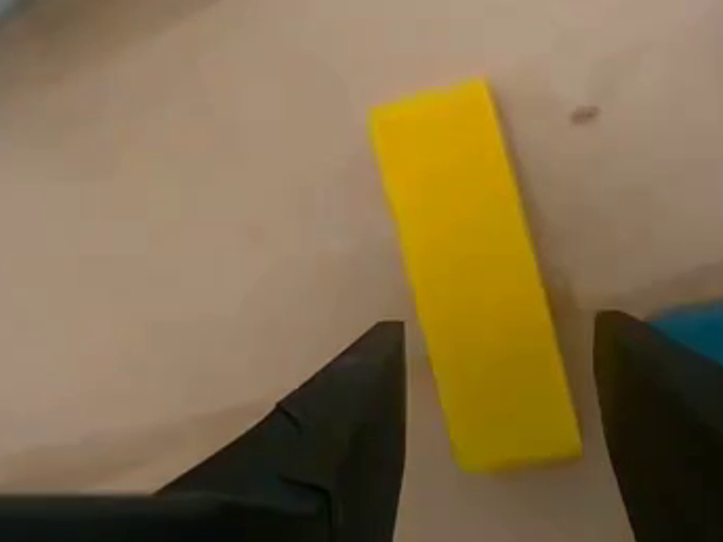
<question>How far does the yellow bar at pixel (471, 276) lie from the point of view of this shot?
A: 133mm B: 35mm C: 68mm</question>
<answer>A</answer>
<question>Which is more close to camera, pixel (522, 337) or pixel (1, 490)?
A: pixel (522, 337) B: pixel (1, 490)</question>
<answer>A</answer>
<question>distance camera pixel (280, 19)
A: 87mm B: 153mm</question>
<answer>B</answer>
